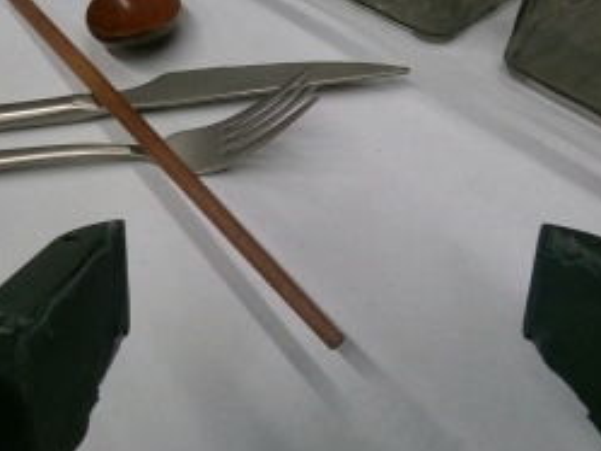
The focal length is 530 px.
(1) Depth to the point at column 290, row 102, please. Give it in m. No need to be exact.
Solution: Approx. 0.18 m.
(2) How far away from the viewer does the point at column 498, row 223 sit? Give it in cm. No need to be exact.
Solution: Approx. 16 cm.
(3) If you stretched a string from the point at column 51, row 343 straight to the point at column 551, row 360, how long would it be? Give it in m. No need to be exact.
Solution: Approx. 0.08 m.
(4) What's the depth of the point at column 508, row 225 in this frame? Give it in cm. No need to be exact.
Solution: Approx. 16 cm.
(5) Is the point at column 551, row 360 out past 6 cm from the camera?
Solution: Yes.
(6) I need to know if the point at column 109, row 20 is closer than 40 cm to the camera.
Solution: Yes.
